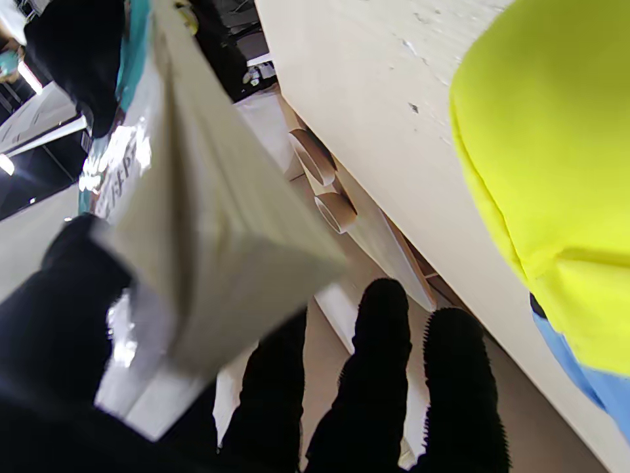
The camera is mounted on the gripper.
From the viewpoint of this photo, pixel (4,245) is 32.2 inches away.
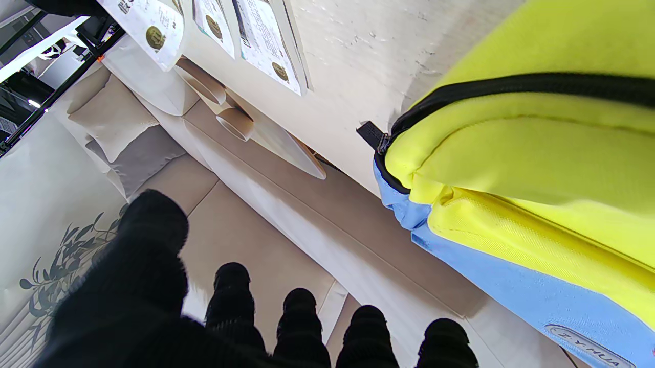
From the viewpoint of this photo, pixel (256,212) is 25.8 inches away.
